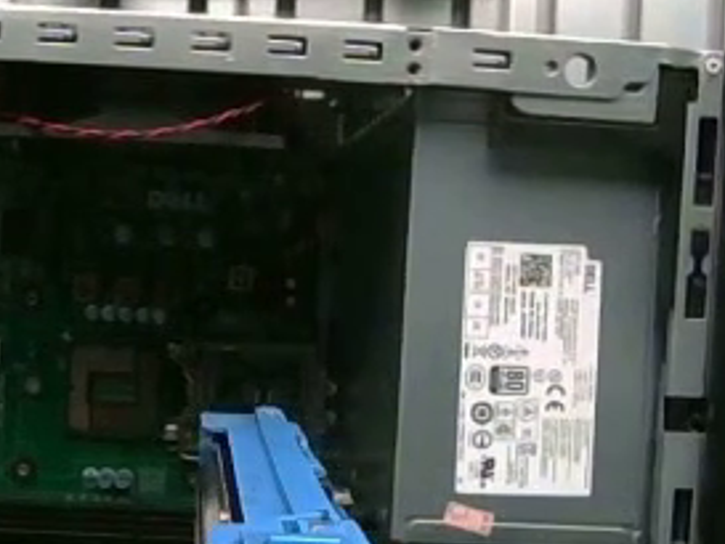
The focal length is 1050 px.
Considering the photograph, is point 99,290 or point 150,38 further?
point 99,290

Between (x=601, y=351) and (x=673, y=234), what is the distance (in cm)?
4.1

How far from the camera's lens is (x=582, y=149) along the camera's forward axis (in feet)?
1.093

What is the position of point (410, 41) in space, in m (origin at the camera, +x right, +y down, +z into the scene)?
(0.013, -0.067, 0.311)

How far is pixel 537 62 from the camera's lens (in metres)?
0.316

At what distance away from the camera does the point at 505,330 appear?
1.085ft

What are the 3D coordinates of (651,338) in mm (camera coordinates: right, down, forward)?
(87, 21, 337)

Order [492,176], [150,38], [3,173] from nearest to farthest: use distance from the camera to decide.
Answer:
[150,38]
[492,176]
[3,173]

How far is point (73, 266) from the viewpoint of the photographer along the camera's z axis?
0.444 m

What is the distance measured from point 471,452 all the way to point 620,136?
0.106 m

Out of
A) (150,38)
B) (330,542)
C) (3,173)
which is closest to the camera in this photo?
(330,542)

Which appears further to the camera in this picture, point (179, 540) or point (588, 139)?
point (179, 540)

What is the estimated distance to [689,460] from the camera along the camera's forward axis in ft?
1.086

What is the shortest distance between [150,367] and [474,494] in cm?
17.5

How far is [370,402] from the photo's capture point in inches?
14.60

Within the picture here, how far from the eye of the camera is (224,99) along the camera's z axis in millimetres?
311

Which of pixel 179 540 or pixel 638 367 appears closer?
pixel 638 367

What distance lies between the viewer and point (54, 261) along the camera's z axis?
0.443 meters

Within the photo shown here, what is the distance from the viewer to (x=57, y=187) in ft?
1.453

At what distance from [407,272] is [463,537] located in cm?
8.4

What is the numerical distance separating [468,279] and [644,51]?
0.084 m

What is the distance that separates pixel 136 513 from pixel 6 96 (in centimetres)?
21.2

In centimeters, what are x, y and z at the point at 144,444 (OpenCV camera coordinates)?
(-9.5, 7.5, 45.0)
